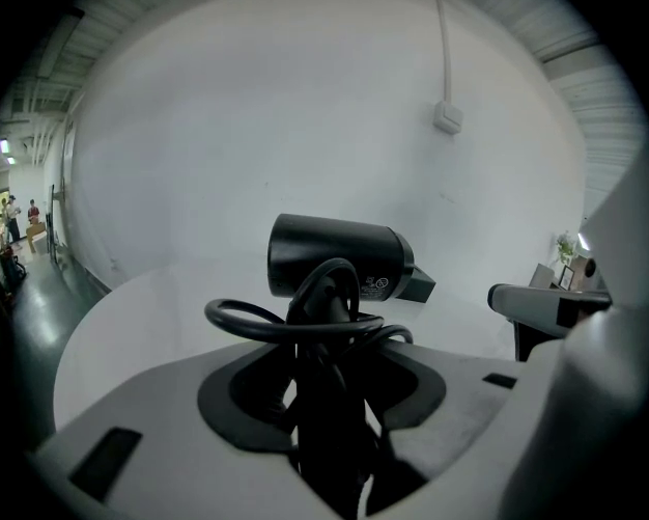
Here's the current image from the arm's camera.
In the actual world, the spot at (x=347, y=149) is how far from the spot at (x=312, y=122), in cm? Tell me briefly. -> ~12.9 cm
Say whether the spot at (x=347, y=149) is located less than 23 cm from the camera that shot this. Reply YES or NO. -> NO
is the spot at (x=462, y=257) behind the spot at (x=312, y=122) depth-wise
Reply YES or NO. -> YES
